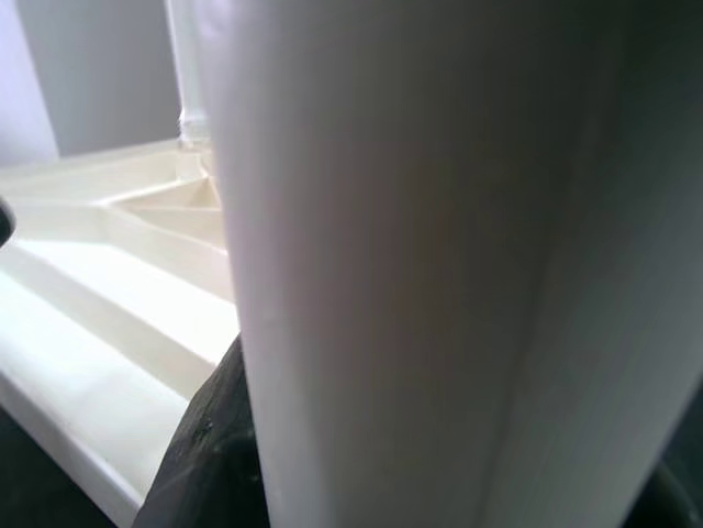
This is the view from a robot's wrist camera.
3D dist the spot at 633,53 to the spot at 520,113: 1.0 centimeters
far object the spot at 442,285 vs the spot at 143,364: the spot at 143,364
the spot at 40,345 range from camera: 20.0 centimeters
